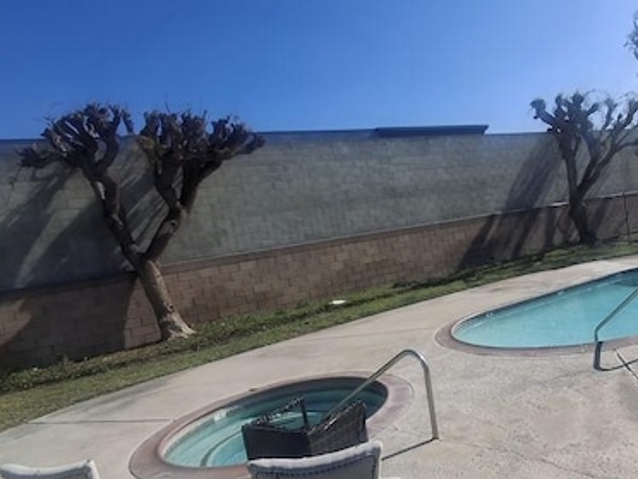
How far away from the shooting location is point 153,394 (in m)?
8.21

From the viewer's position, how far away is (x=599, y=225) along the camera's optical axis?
72.1 ft

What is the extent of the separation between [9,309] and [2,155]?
325cm

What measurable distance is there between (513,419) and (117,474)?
3.71 m

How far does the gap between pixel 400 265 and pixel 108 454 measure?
42.0 ft

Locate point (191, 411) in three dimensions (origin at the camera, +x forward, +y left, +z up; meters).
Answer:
(6.90, 1.54, -2.14)

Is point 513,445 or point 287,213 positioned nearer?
point 513,445

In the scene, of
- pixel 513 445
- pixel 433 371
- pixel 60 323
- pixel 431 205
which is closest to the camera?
pixel 513 445

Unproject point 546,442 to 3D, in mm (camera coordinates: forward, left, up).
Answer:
(4054, -1846, -1647)

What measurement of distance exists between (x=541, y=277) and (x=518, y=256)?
6131 millimetres

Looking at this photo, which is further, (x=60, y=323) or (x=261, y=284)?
(x=261, y=284)

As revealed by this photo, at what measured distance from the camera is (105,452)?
5947 millimetres

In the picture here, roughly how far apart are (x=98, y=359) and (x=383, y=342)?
257 inches

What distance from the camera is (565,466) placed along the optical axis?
3605mm

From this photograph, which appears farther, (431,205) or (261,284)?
(431,205)

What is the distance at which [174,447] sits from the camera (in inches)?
234

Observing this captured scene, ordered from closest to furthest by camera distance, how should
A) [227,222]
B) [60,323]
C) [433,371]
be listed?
[433,371], [60,323], [227,222]

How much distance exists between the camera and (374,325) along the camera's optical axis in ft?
35.8

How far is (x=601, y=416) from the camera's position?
14.1 feet

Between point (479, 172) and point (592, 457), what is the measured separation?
17.1 metres

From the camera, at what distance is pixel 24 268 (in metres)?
12.7

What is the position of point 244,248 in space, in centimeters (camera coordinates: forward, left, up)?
(1525, 192, -28)

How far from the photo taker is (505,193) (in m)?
20.3
